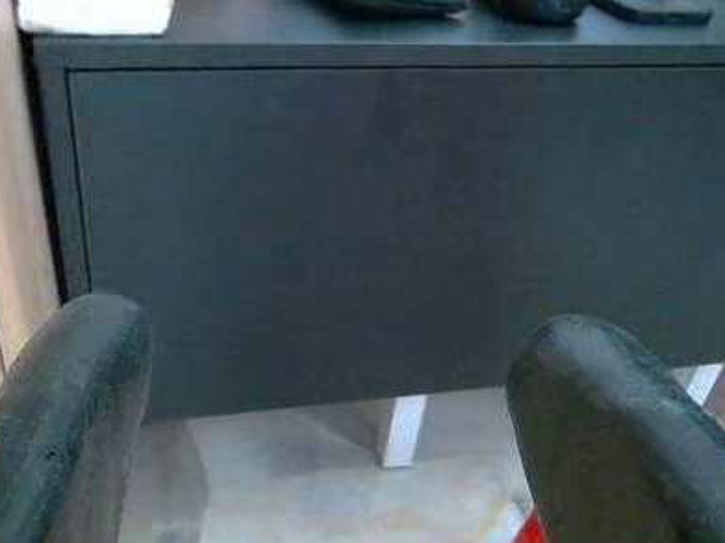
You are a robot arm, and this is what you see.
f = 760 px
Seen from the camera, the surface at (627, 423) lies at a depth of 79mm.
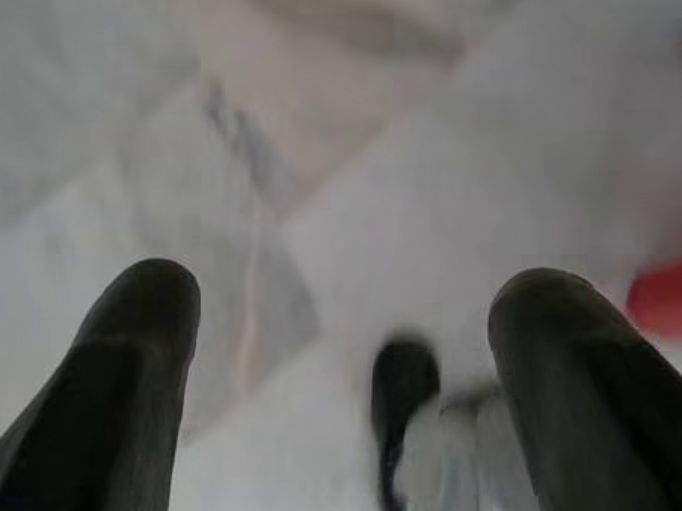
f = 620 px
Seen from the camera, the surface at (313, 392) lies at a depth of 654mm.
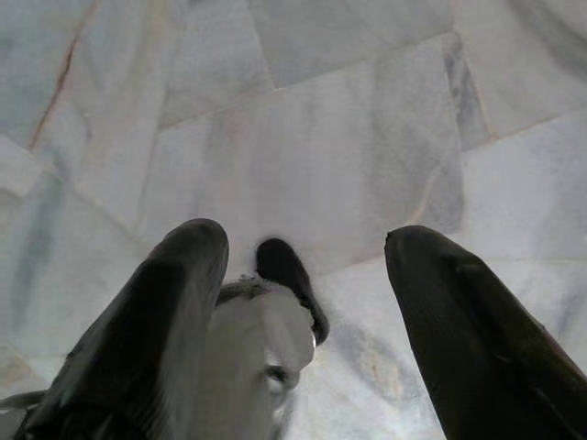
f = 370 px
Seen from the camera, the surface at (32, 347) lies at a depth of 690mm.
